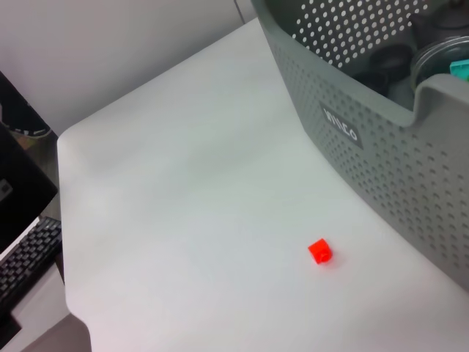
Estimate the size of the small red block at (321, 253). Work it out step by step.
True size ~ 1.8 cm
Edges: (316, 243), (326, 261)
Apparent size = sqrt((326 - 316)**2 + (261 - 243)**2) = 21 px
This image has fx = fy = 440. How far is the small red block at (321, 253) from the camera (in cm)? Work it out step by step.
Depth = focal length * true size / apparent size = 440 * 1.8 / 21 = 37.7 cm
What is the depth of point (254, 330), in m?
0.357
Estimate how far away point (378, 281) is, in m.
0.343
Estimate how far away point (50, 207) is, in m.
0.967
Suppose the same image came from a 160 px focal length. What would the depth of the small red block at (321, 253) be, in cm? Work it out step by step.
Depth = focal length * true size / apparent size = 160 * 1.8 / 21 = 13.7 cm
